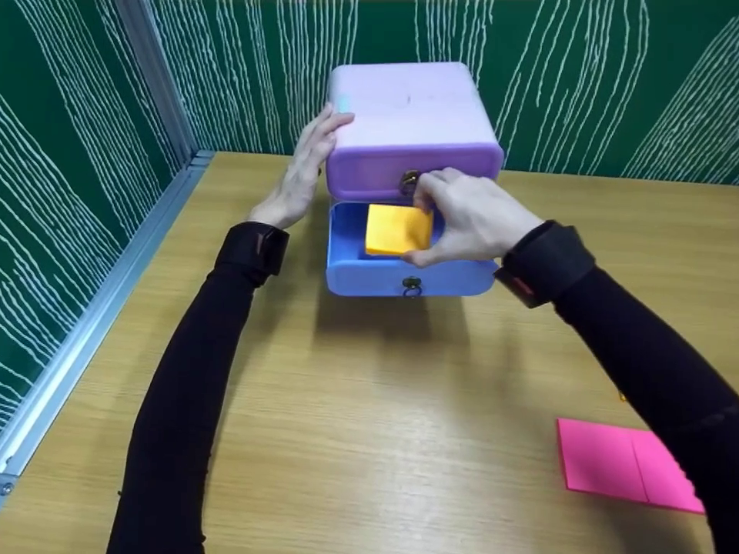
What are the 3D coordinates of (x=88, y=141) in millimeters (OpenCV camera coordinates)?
(-428, -206, 603)

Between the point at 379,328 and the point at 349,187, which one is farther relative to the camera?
the point at 379,328

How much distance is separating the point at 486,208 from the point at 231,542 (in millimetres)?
407

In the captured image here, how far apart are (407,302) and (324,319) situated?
121 millimetres

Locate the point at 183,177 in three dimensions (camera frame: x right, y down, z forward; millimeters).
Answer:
(-385, -206, 824)

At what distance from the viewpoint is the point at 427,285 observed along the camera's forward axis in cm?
48.8

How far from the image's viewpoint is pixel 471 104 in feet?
1.656

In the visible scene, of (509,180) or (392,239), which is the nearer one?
(392,239)

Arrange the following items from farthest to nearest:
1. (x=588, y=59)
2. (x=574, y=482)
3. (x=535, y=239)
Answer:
(x=588, y=59), (x=574, y=482), (x=535, y=239)

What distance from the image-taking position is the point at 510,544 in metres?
0.396

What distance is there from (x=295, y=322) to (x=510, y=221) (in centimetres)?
31.4

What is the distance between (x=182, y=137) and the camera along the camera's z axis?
2.694 feet

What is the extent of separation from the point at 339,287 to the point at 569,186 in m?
0.487

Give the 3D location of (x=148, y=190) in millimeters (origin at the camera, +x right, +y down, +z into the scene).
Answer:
(-428, -167, 768)

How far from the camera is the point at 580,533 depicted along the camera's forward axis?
401mm

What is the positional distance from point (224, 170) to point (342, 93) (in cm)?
38.4

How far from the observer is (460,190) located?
0.395 meters

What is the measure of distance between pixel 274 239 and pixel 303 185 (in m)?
0.069

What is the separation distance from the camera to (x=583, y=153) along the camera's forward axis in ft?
2.567

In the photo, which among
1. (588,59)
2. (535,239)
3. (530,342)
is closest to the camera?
(535,239)

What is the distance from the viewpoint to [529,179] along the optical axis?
740 mm

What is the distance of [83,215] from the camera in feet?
1.977
